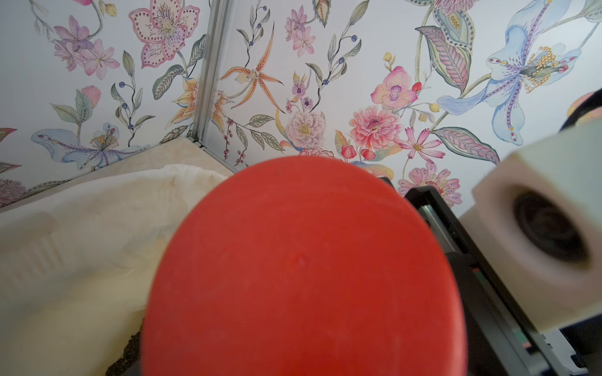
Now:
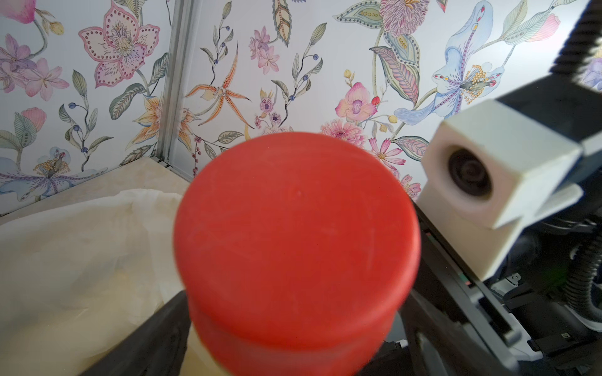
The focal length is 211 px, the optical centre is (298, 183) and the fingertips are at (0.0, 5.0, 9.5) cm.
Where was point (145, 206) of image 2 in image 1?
[186, 181]
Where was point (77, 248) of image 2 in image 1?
[128, 214]
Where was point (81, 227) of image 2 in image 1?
[132, 196]
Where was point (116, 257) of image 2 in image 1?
[160, 226]
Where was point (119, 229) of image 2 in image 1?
[163, 200]
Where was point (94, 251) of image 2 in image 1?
[141, 218]
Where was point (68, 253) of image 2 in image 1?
[121, 218]
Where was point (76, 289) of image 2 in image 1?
[126, 250]
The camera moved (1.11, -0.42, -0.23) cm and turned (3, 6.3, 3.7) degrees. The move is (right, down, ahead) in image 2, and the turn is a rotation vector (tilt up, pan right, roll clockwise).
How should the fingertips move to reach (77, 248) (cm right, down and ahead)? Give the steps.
Match in image 1: (128, 214)
Lens distortion: small
Corrected for the turn = (128, 214) rotated by (-3, -6.3, -3.7) degrees = (87, 242)
Parallax in x = 87 - 77 = 10 px
Pixels from centre = 87 - 298 = -211 px
Depth = (focal length * move right - pixels from centre * move ahead) / parallax = (211 * 1.11 - (-211) * (-0.23)) / 10 = (234.21 - 48.53) / 10 = 185.68 / 10 = 18.6 cm
Right of the camera ~ -19.4 cm
Down from the camera ~ 5.3 cm
From the fingertips = (right, down, depth) - fingertips = (-19.4, 5.3, 18.6) - (0.0, 5.0, 9.5) = (-19.4, 0.3, 9.1) cm
Would closing now pinch that exact spot? no
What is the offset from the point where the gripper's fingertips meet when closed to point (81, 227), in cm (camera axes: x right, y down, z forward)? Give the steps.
Match in image 1: (132, 196)
Lens distortion: small
Corrected for the turn = (132, 196) rotated by (-3, -6.3, -3.7) degrees = (91, 222)
Parallax in x = 91 - 81 = 10 px
Pixels from centre = 91 - 298 = -207 px
Depth = (focal length * move right - pixels from centre * move ahead) / parallax = (211 * 1.11 - (-207) * (-0.23)) / 10 = (234.21 - 47.61) / 10 = 186.6 / 10 = 18.7 cm
Right of the camera ~ -19.2 cm
Down from the camera ~ 3.7 cm
From the fingertips = (right, down, depth) - fingertips = (-19.2, 3.7, 18.7) - (0.0, 5.0, 9.5) = (-19.2, -1.3, 9.2) cm
Would closing now pinch that exact spot? no
